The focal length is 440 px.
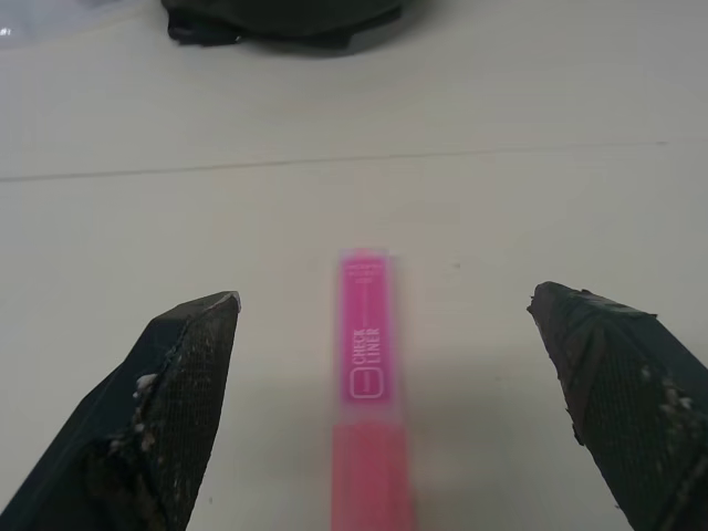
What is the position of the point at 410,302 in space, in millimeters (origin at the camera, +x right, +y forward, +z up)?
(26, 196, -15)

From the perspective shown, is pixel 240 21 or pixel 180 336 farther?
pixel 240 21

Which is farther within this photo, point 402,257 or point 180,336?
point 402,257

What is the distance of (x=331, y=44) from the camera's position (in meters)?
0.32

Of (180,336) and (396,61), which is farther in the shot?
(396,61)

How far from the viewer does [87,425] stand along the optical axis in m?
0.06

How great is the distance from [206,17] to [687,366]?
0.36 m

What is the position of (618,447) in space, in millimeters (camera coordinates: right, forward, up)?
(44, 71, -30)

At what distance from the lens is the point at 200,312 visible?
0.267 feet

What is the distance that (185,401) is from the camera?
69 millimetres

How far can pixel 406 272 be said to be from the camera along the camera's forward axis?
0.673ft

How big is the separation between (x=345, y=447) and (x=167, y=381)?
98mm

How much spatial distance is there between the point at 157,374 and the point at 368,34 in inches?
13.28

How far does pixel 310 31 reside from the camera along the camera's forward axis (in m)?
0.29

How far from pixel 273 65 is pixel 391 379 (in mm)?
262

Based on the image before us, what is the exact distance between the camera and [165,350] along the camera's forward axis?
6.8 cm

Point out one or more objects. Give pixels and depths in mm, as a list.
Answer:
- highlighter (365, 354): 167 mm

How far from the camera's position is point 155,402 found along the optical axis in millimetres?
61
